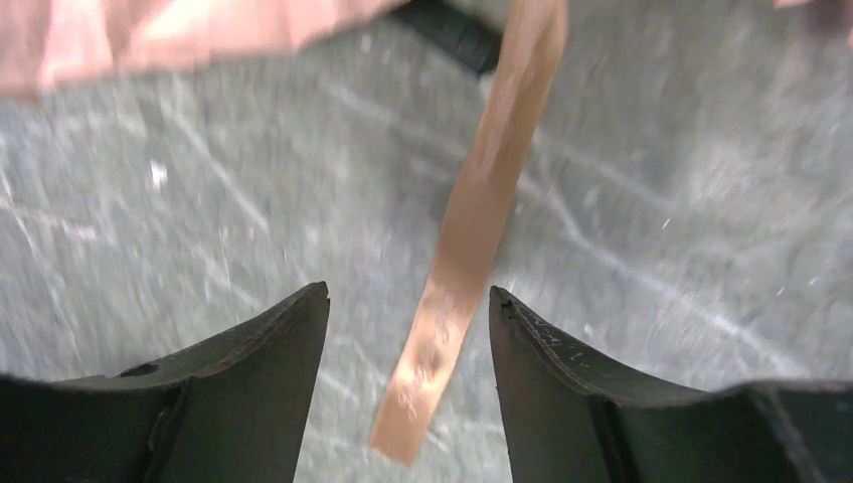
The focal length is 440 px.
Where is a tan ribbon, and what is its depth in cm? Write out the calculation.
Position in the image: (478, 220)
Edge pixels: (444, 218), (501, 237)
Apparent size = √((501 - 444)² + (237 - 218)²) = 60 px
True size ≈ 2.7 cm
Distance = focal length · true size / apparent size = 440 · 2.7 / 60 = 19.8 cm
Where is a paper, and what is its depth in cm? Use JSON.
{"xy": [72, 40], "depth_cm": 13.7}
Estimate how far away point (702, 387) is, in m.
0.185
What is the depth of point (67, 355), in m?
0.293
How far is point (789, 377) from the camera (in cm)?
17.5
